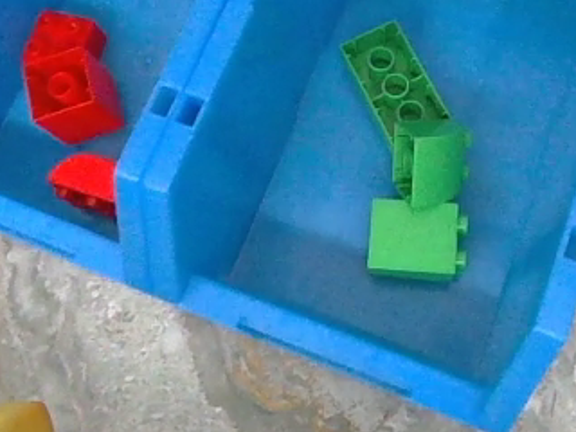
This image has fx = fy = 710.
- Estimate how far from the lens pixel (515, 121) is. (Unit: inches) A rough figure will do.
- 14 inches
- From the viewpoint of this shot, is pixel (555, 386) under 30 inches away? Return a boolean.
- true
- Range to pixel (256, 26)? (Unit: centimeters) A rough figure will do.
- 27 centimeters
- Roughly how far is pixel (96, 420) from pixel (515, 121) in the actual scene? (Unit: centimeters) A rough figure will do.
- 25 centimeters
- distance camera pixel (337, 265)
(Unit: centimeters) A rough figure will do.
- 34 centimeters
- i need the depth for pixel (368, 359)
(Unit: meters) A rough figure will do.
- 0.28 meters
